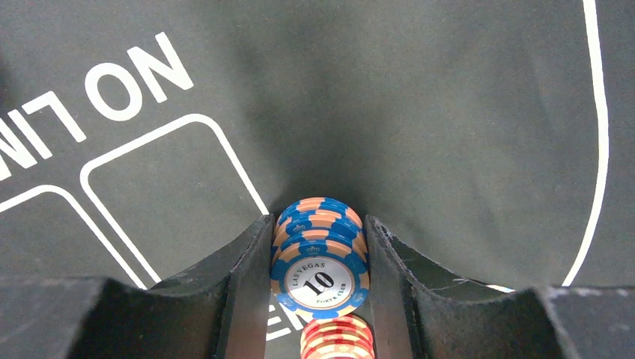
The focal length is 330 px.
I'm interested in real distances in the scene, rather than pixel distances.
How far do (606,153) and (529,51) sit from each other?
0.062 m

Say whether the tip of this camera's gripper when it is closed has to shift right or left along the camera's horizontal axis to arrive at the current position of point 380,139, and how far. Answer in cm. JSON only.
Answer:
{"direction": "right", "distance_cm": 2.6}

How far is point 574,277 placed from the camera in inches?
6.66

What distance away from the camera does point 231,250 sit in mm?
100

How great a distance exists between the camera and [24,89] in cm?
13.0

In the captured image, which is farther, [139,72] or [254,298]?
[139,72]

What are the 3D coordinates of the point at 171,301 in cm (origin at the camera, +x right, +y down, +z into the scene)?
(-2.1, 1.6, 4.5)

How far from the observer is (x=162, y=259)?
6.35 inches

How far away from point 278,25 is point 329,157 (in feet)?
0.184

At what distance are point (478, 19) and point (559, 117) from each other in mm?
56

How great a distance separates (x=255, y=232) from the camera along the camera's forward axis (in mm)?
118

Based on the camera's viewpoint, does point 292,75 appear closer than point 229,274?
No

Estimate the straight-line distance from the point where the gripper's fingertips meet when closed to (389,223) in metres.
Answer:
0.035

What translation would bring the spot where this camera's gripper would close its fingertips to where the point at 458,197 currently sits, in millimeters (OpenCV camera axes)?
(65, -20, 3)

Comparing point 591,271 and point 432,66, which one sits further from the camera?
point 591,271

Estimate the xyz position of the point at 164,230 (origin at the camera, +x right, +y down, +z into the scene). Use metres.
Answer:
(-0.076, 0.023, 0.155)

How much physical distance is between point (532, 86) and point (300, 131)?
0.097 meters

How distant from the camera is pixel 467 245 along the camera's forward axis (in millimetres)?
161

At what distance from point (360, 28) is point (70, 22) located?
4.34 inches

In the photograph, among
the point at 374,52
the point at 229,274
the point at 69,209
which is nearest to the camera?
the point at 229,274

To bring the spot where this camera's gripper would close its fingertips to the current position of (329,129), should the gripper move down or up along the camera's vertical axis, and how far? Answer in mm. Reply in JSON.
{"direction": "up", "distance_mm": 49}

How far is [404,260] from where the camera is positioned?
94 mm

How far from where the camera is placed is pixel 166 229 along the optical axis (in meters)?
0.155

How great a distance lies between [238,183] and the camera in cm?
14.7

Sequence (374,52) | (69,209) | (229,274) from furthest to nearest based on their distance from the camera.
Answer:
(69,209), (374,52), (229,274)

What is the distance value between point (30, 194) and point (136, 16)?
97 mm

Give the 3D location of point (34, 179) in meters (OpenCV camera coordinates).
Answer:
(-0.130, -0.002, 0.144)
